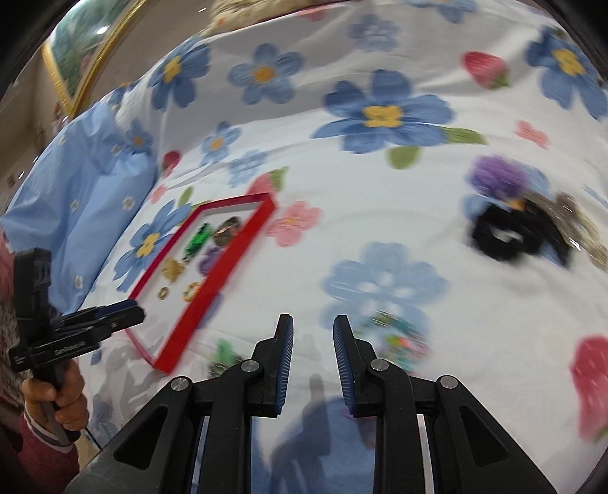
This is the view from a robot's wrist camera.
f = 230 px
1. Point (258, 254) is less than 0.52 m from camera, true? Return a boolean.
true
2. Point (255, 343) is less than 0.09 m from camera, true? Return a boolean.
false
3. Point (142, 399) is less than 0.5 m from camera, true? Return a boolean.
true
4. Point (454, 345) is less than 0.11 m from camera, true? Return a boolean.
false
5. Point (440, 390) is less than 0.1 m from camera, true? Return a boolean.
true
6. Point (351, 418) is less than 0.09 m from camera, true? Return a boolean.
false
